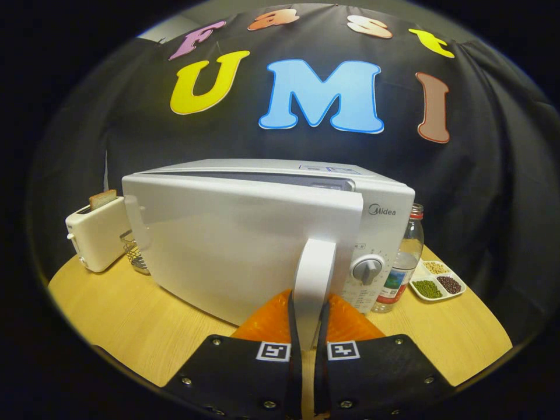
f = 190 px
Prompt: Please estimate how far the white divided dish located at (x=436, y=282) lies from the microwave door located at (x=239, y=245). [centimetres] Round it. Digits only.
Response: 42

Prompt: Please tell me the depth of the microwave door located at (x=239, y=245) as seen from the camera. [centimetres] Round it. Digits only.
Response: 14

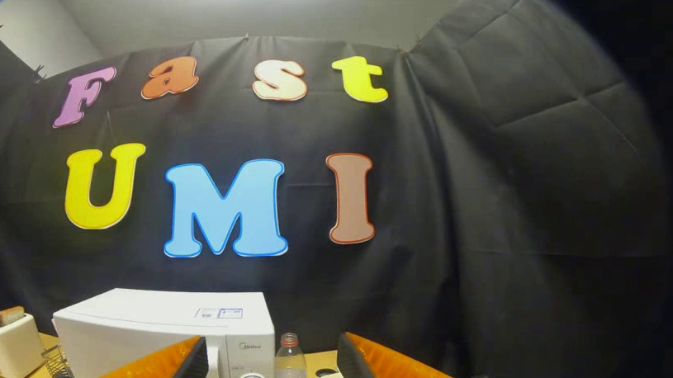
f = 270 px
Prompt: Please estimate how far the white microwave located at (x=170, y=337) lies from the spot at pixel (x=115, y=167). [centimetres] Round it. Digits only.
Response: 66

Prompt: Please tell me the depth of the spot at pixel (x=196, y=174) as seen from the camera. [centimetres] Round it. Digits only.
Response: 69

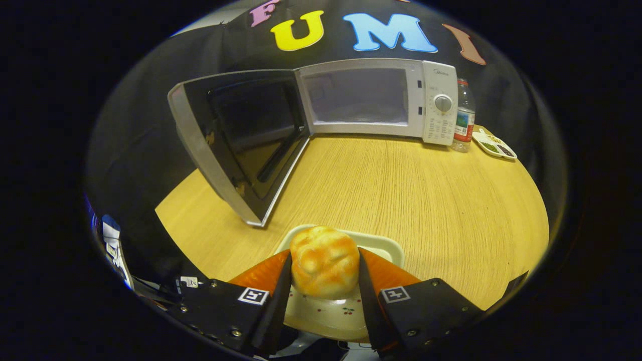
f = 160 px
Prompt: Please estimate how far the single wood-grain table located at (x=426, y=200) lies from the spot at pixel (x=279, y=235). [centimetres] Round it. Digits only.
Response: 24

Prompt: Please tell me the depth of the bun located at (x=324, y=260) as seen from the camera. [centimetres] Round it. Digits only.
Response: 11

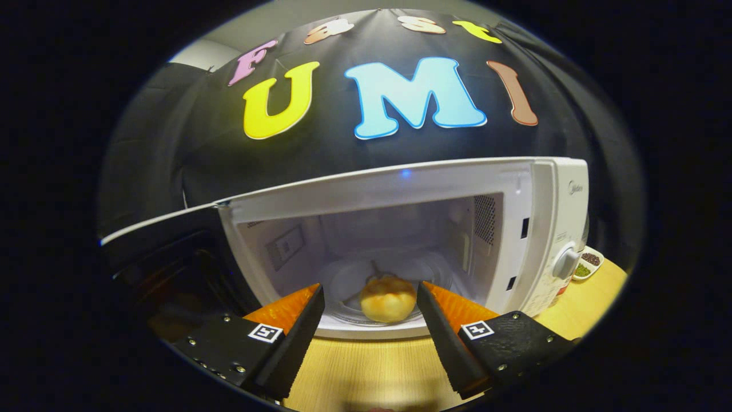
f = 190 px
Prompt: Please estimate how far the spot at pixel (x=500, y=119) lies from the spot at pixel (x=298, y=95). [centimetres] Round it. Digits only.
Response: 60

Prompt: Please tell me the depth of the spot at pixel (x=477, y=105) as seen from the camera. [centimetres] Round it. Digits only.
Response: 37

